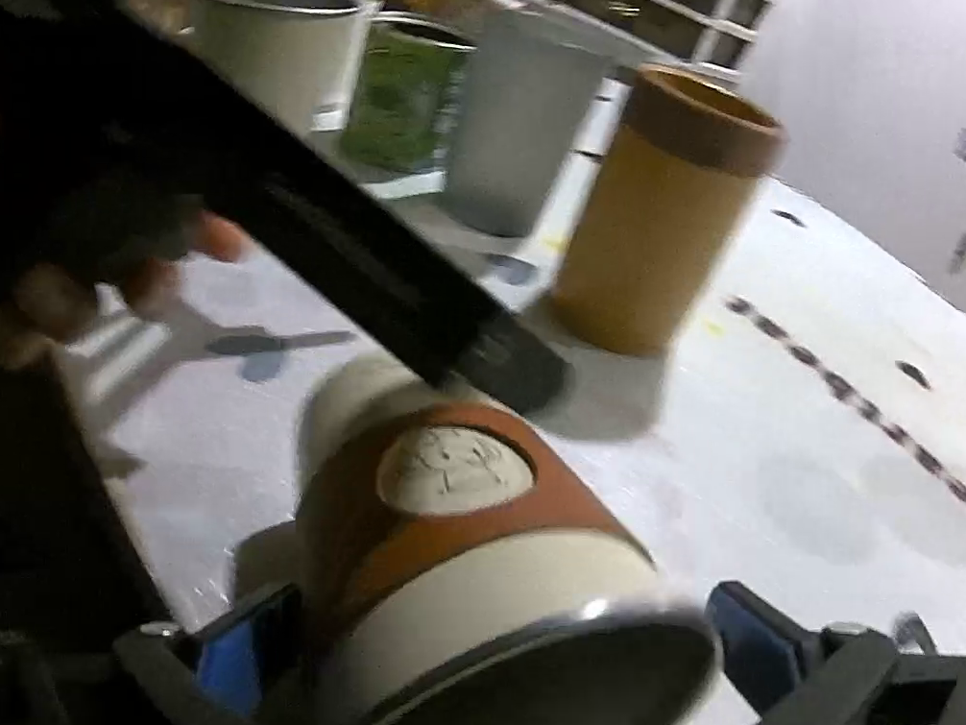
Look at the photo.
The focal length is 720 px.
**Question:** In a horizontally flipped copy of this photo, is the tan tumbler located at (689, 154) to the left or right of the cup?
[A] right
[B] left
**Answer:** B

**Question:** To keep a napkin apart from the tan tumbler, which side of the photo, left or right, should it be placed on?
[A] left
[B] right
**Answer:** A

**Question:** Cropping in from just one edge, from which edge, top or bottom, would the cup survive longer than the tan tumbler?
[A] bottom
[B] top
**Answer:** A

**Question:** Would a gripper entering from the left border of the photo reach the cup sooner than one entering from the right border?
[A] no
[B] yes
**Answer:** B

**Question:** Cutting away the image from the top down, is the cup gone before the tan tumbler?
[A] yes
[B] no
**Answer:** A

